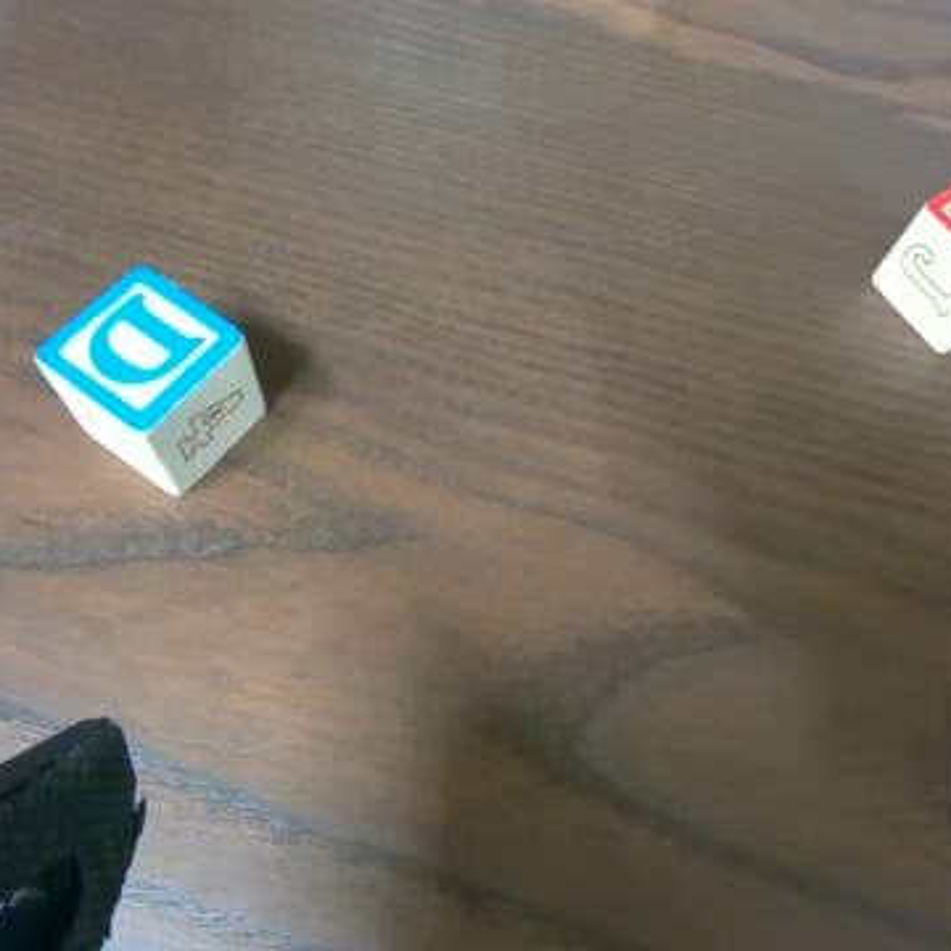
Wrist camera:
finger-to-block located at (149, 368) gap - 11.7 centimetres.
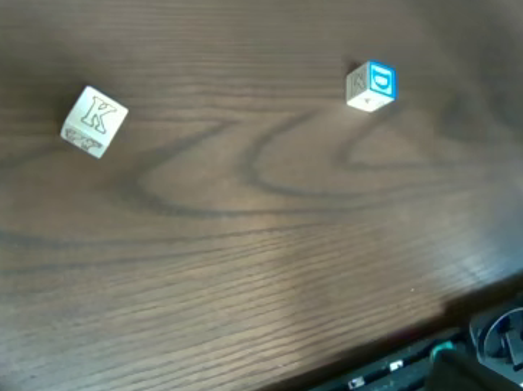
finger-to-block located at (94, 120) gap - 23.0 centimetres.
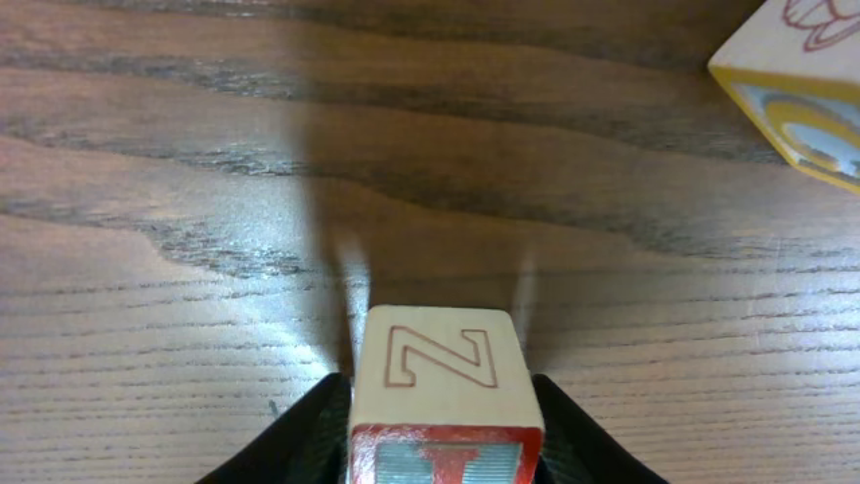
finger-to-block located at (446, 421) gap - 2.9 centimetres.
